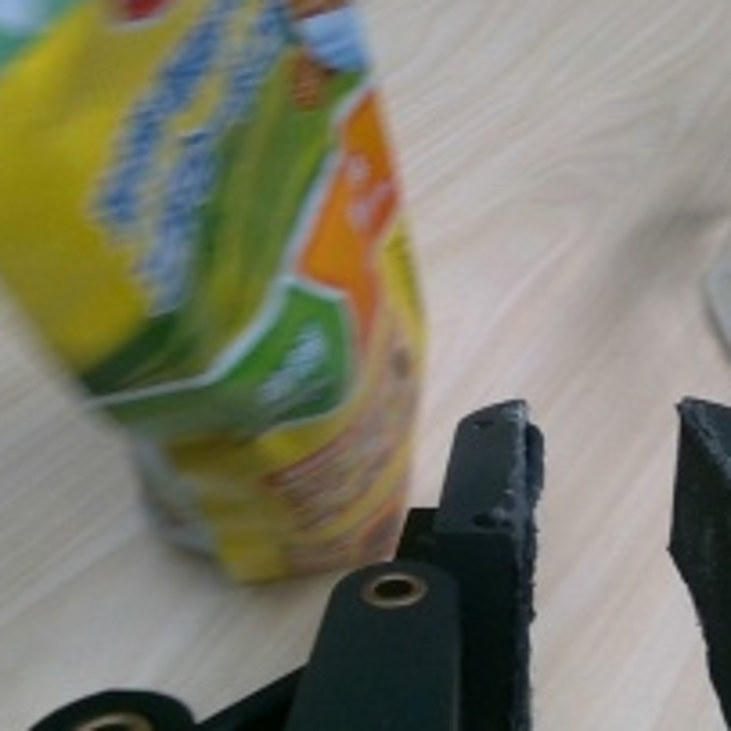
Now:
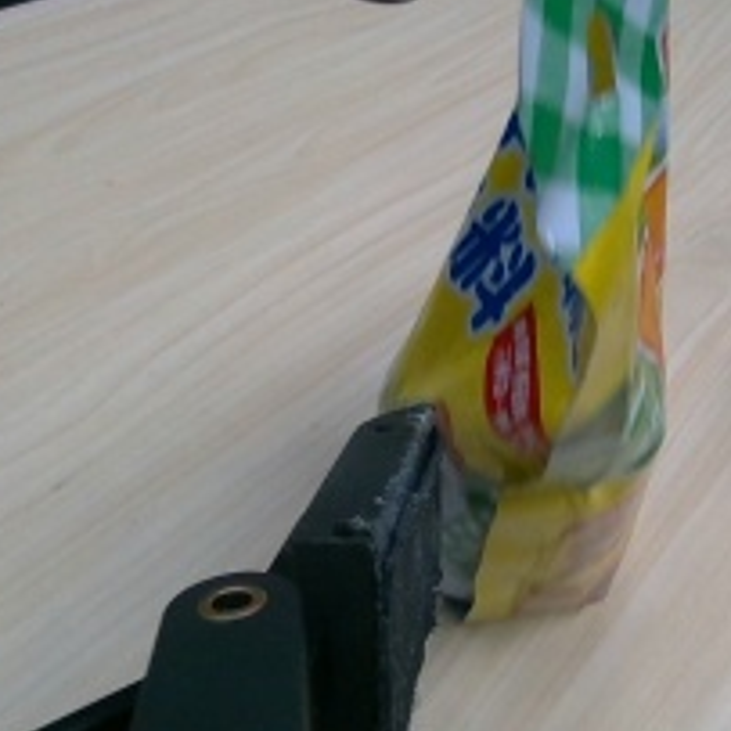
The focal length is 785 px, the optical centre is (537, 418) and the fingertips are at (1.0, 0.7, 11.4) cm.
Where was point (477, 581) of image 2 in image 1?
[216, 538]
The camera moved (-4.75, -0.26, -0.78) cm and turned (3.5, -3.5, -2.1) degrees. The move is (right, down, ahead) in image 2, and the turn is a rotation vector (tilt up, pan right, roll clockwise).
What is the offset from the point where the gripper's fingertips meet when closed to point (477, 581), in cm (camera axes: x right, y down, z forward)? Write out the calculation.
Same point in image 1: (216, 538)
Lens distortion: small
Without the rotation = (216, 538) rotated by (-3.5, 3.5, 2.1) degrees = (263, 573)
Shift in x = 263 - 477 = -214 px
Pixels from centre = 263 - 537 = -274 px
Depth = (focal length * move right - pixels from centre * move ahead) / shift = (785 * (-4.75) - (-274) * (-0.78)) / (-214) = (-3728.75 - 213.72) / (-214) = -3942.47 / (-214) = 18.4 cm
Right of the camera = (x - centre x) * depth / focal length = (477 - 537) * 18.4 / 785 = -1.4 cm
Down from the camera = (y - centre y) * depth / focal length = (581 - 418) * 18.4 / 785 = 3.8 cm
Offset = (right, down, depth) - fingertips = (-1.4, 3.8, 18.4) - (1.0, 0.7, 11.4) = (-2.4, 3.1, 7.0) cm
Is that point where the fingertips would close? no
